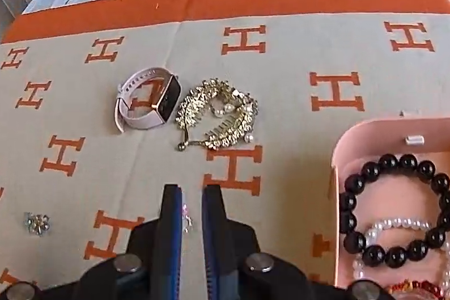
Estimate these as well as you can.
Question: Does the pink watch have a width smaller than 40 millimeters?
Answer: No.

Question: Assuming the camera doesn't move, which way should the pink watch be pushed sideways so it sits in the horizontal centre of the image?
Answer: Right.

